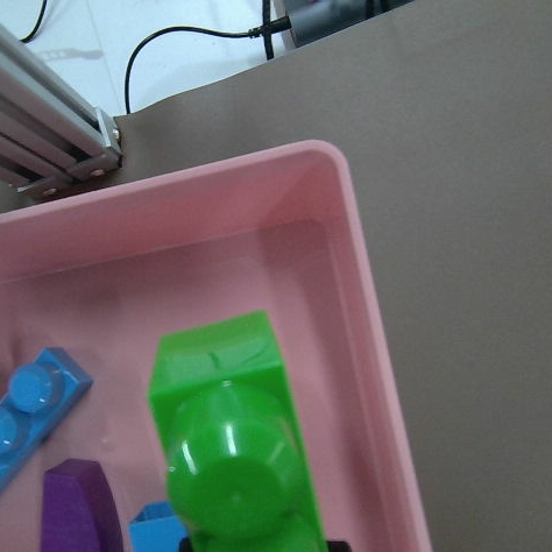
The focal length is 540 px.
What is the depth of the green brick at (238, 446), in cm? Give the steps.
Real size ~ 3.0 cm
Opposite edges: (167, 463), (301, 432)
Size in pixels = sqrt((301 - 167)**2 + (463 - 432)**2) = 138 px
Distance = focal length * real size / size in pixels = 540 * 3.0 / 138 = 11.7 cm
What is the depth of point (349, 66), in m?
0.315
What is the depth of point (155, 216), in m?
0.263
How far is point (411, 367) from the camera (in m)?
0.292
